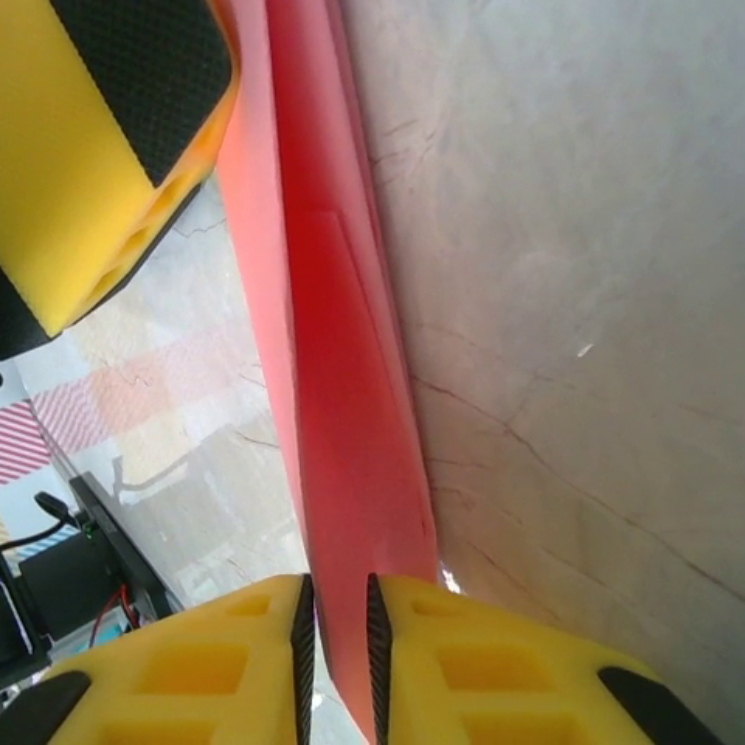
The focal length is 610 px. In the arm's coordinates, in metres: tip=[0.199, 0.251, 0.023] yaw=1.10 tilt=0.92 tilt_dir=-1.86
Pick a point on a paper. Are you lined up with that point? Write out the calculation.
Paper: at (294, 159)
Going straight down, the gripper lands at: (342, 602)
Offset right in the image: about -0.022 m
Offset up in the image: about 0.059 m
Image right, in the arm's axes = (cos(yaw), sin(yaw)) = (cos(1.10), sin(1.10)) = (0.454, 0.891)
Image up, in the arm's axes = (-sin(yaw), cos(yaw)) = (-0.891, 0.454)
Move = offset right * image right + offset up * image up = -0.022 * (0.454, 0.891) + 0.059 * (-0.891, 0.454) = (-0.063, 0.007) m
Target = tip + move = (0.199, 0.251) + (-0.063, 0.007) = (0.136, 0.258) m
Length of the move = sqrt((-0.063)^2 + 0.007^2) = 0.063 m
Lined up (within 0.02 m)? 0.063 >= 0.02, so no
